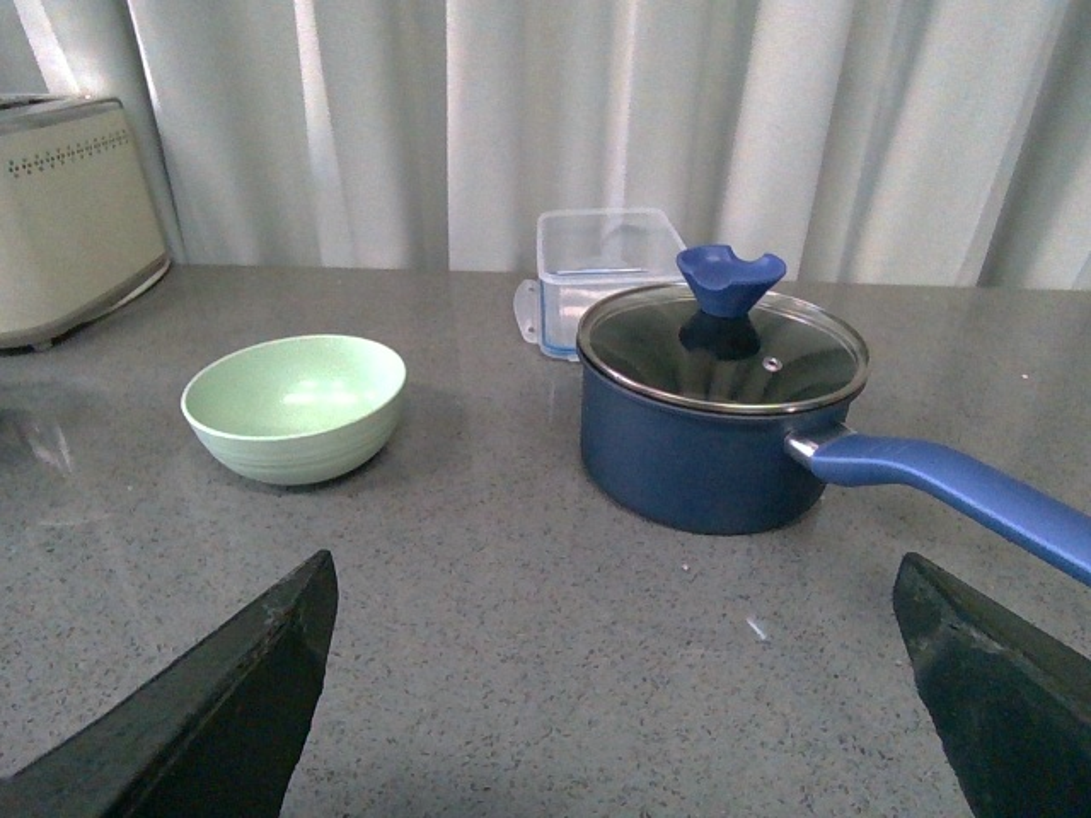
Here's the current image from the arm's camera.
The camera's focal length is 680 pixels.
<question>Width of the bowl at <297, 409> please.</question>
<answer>12 cm</answer>
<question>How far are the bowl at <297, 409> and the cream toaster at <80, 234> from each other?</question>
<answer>33 cm</answer>
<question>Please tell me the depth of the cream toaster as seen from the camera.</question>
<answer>62 cm</answer>
